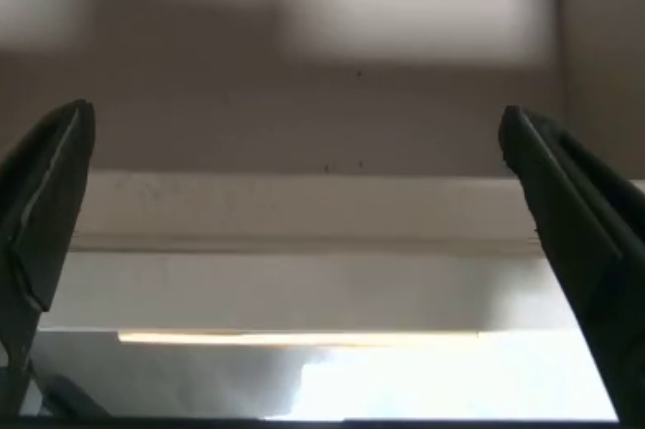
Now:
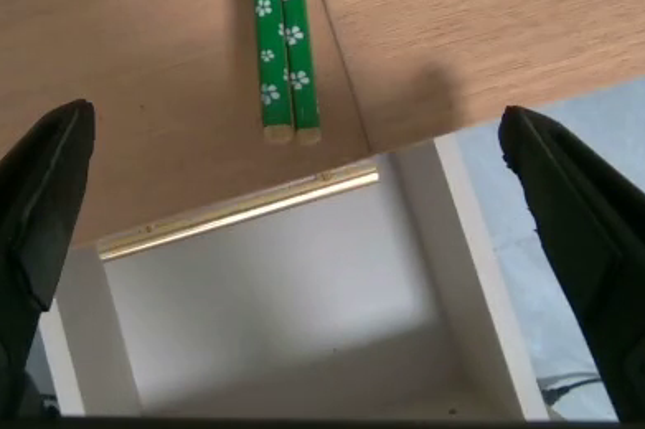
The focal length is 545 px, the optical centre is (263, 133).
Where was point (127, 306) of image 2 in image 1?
out of view
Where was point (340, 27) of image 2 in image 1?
out of view
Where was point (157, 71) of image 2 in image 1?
out of view
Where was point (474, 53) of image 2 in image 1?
out of view
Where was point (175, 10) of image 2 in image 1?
out of view
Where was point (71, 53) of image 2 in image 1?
out of view
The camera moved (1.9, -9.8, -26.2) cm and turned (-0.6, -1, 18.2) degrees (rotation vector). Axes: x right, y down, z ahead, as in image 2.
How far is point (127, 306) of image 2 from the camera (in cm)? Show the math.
Match in image 1: out of view, so can't triangulate
Estimated depth ~ 53.8 cm
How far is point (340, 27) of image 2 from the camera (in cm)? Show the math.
Match in image 1: out of view, so can't triangulate
Estimated depth ~ 16.9 cm
